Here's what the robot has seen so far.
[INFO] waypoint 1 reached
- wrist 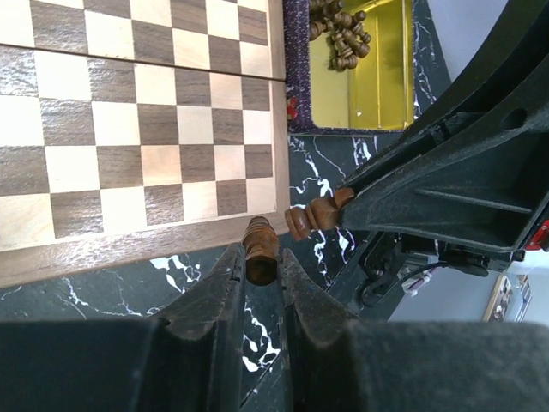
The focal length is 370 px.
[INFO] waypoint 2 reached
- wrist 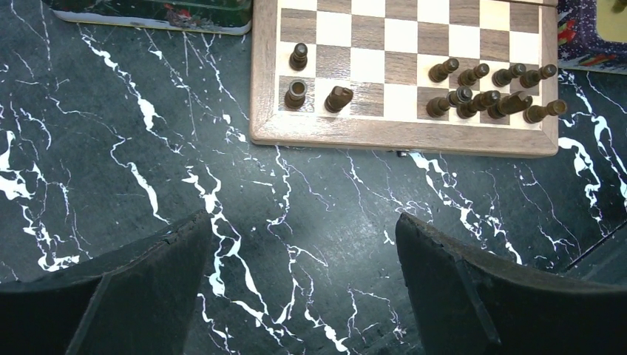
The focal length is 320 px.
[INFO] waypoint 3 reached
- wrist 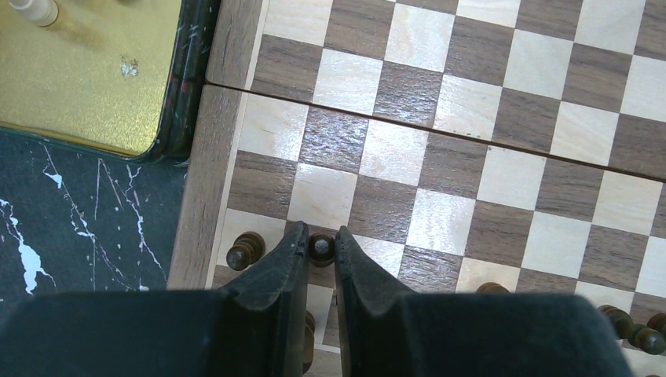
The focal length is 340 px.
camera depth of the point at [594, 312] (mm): 33
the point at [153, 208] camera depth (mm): 196
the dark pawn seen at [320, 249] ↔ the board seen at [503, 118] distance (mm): 112
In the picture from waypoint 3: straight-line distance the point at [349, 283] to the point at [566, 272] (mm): 149
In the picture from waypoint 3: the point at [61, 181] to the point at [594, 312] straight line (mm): 243
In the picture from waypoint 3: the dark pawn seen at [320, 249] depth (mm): 150
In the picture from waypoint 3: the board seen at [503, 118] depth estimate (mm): 170
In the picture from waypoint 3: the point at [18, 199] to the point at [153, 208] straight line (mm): 79
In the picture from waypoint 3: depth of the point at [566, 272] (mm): 173
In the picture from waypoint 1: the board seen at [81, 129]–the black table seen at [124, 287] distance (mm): 126
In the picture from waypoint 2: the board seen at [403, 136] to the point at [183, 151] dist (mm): 193
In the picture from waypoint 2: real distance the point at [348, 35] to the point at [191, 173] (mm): 182
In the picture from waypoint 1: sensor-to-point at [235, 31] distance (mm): 312
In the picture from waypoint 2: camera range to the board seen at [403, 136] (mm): 280
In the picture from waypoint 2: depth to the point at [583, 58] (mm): 307
